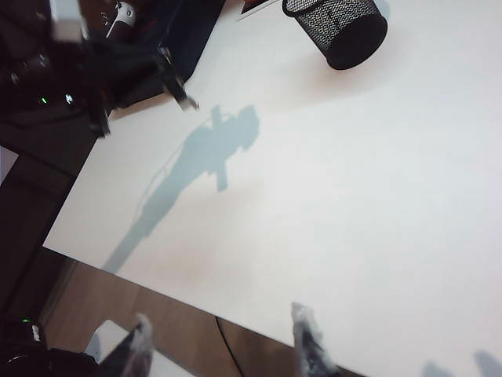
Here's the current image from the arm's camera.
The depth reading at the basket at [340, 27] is 426 mm.
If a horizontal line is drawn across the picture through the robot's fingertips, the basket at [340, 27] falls above it.
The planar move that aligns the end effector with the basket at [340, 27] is 101 mm right and 20 mm up.
